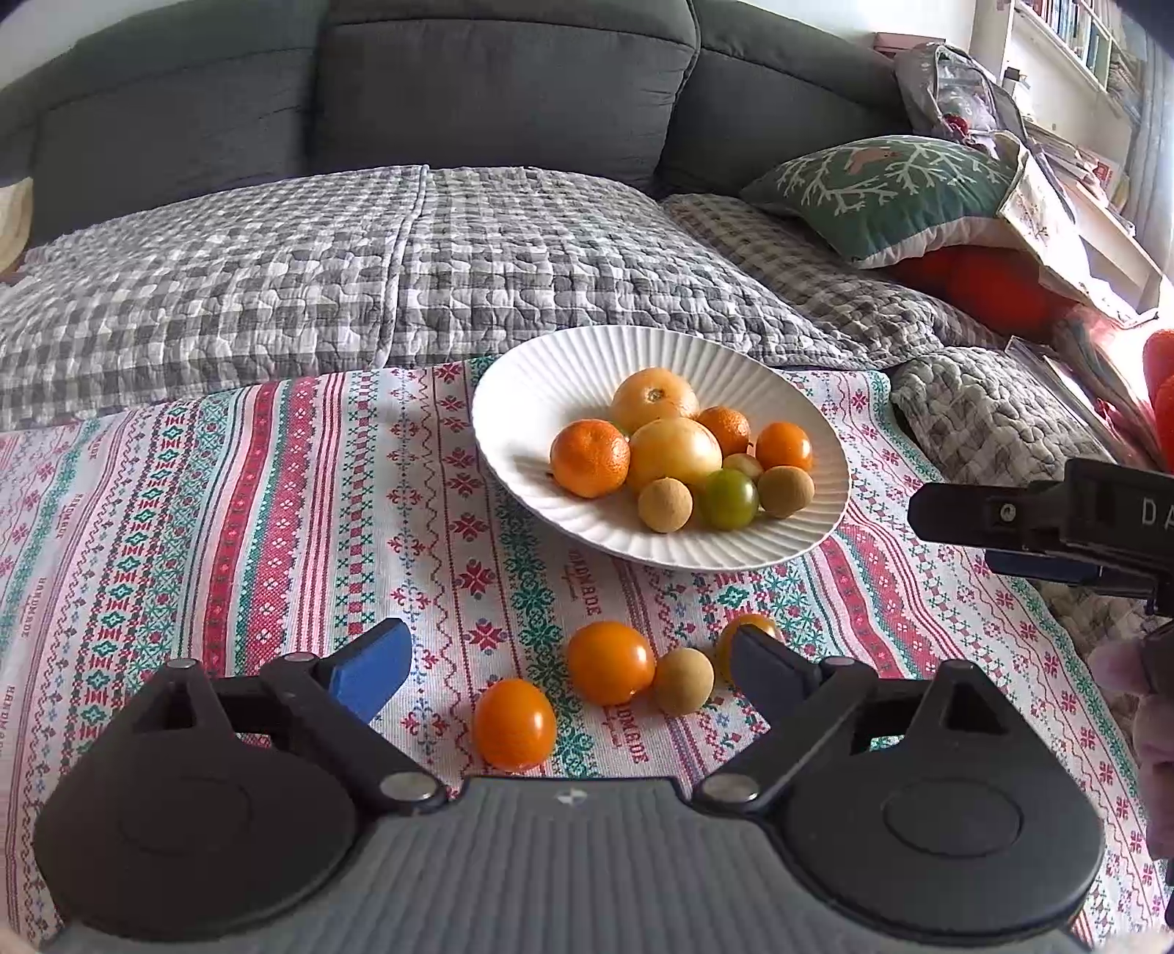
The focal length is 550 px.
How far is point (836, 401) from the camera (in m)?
0.378
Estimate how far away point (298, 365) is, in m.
0.332
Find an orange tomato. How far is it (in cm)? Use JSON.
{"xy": [511, 713], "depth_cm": 18.0}
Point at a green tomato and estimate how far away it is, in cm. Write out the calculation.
Position in the image: (727, 498)
Edge pixels: (728, 470), (728, 530)
Apparent size = 530 - 470 = 60 px
True size ≈ 2.8 cm
Distance = focal length × true size / apparent size = 550 × 2.8 / 60 = 25.7 cm
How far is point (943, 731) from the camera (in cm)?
6.3
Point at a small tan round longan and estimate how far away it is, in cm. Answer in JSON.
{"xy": [682, 684], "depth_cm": 20.3}
